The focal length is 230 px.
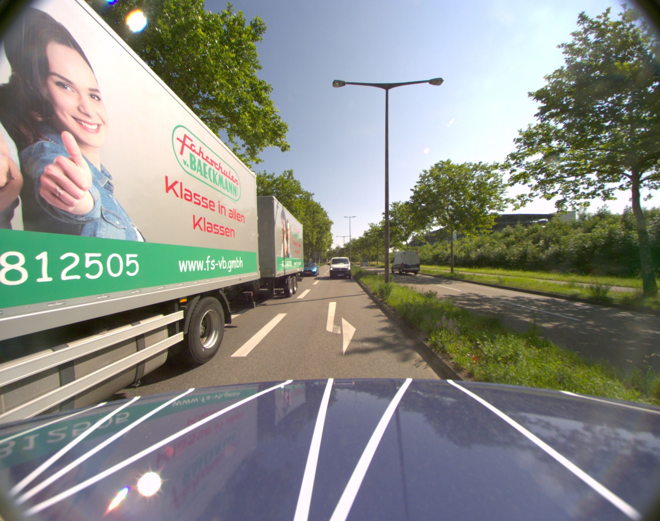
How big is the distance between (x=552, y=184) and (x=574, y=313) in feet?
23.6

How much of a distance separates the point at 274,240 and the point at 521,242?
39.0 metres

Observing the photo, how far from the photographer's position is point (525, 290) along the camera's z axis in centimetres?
1188

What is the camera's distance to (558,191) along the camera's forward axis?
11.5m

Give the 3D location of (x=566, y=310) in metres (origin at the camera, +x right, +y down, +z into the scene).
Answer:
(8.14, 1.64, 8.03)

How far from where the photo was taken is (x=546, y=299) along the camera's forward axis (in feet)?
33.4

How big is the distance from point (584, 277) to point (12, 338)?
27.1 m

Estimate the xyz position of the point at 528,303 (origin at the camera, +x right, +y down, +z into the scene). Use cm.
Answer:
(792, 162, 931)

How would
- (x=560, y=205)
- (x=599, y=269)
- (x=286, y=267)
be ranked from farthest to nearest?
(x=599, y=269), (x=560, y=205), (x=286, y=267)

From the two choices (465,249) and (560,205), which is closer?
(560,205)

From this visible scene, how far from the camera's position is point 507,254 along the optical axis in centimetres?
3132

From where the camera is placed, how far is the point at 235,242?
181 inches

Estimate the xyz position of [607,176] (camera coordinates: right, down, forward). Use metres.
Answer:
(10.73, -3.34, 9.00)

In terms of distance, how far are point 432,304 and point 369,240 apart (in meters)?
64.7

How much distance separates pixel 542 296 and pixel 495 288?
124 inches

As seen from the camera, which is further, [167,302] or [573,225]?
[573,225]

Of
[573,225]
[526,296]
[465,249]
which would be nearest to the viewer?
[526,296]

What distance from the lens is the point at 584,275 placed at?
1917 cm

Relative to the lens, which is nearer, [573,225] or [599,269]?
[599,269]

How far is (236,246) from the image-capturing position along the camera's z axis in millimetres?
4639

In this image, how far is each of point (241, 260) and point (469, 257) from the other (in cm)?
4110

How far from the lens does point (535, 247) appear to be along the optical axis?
26.0 meters

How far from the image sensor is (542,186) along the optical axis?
11.4 m
